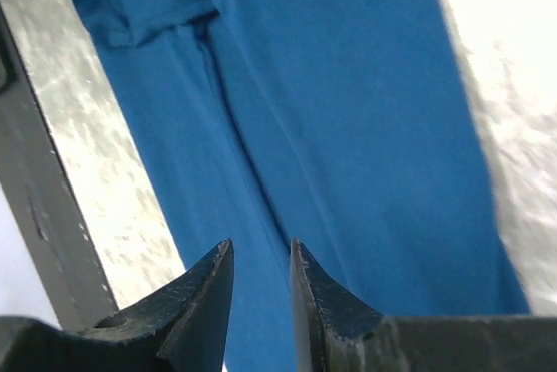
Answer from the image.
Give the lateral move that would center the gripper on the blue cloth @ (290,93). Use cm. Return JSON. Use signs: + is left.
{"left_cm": -1.3}
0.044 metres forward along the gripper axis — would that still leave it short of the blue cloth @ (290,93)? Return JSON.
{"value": true}
